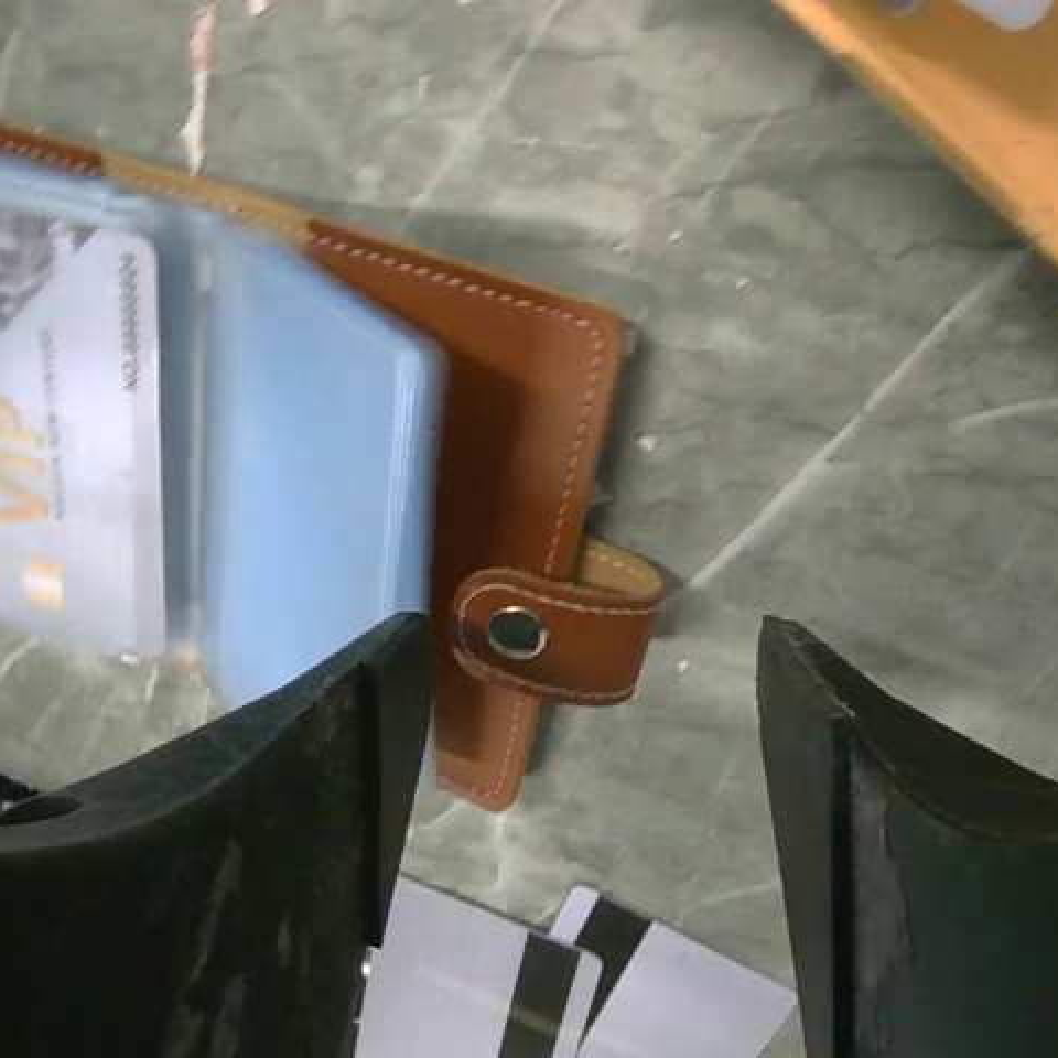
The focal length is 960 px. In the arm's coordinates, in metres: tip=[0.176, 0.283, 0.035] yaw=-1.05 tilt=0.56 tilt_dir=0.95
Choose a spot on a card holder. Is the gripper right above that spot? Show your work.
Card holder: pixel (545, 596)
Where the gripper would land: (624, 596)
Offset right in the picture ≈ -0.013 m
Offset up in the picture ≈ 0.000 m
Picture right, in the arm's axes = (cos(yaw), sin(yaw)) = (cos(-1.05), sin(-1.05)) = (0.498, -0.867)
Picture up, in the arm's axes = (-sin(yaw), cos(yaw)) = (0.867, 0.498)
Move = offset right × picture right + offset up × picture up = -0.013 × (0.498, -0.867) + 0.000 × (0.867, 0.498) = (-0.006, 0.011) m
Target = tip + move = (0.176, 0.283) + (-0.006, 0.011) = (0.170, 0.294) m
Length of the move = √((-0.006)² + 0.011²) = 0.013 m
Lined up (within 0.02 m)? 0.013 < 0.02, so yes
